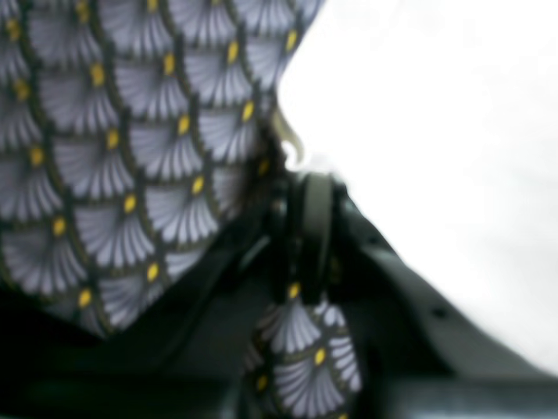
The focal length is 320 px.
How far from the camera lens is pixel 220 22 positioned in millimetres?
146

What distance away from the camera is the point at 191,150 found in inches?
5.49

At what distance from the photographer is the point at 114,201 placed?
0.133m

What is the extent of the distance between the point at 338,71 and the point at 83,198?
0.403 feet

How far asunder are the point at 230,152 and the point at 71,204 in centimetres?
6.6

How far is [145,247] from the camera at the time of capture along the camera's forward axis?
0.133 meters

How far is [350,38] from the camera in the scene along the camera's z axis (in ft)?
0.488

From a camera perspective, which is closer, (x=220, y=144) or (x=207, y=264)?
(x=207, y=264)

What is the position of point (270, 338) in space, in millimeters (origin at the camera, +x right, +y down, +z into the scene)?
(-3, 55, 135)

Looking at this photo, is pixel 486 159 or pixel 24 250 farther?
pixel 486 159

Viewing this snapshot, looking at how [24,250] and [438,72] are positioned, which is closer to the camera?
[24,250]

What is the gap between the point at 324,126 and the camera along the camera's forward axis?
0.144 m

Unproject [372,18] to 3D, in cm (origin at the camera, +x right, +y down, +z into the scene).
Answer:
(4.5, -9.2, 15.0)

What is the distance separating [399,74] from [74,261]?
16.4 cm

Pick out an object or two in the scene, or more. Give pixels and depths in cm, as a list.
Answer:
- T-shirt (476,145): 15.1 cm

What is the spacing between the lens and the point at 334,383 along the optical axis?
13.5 cm

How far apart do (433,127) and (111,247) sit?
0.504ft

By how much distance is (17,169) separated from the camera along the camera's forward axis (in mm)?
130
